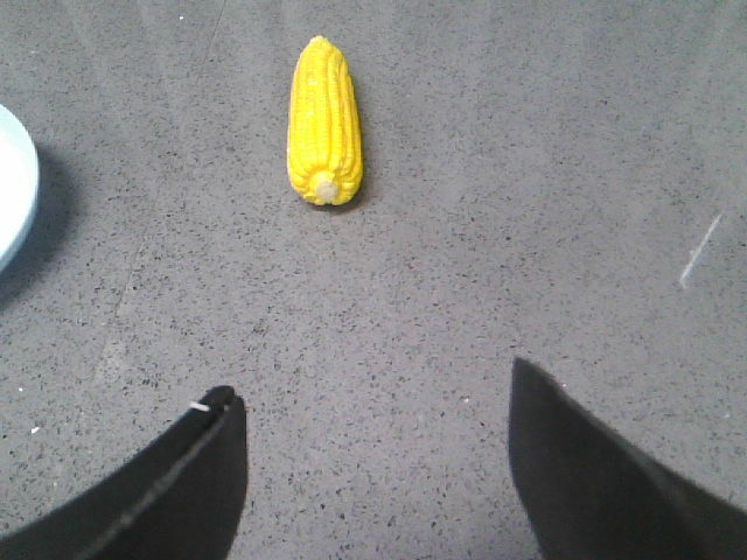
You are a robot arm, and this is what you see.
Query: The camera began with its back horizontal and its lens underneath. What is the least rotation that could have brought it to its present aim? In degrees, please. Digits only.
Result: 38
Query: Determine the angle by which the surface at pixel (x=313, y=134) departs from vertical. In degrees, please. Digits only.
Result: 85
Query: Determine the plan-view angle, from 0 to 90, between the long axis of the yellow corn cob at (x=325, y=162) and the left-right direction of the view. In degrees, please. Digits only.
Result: 86
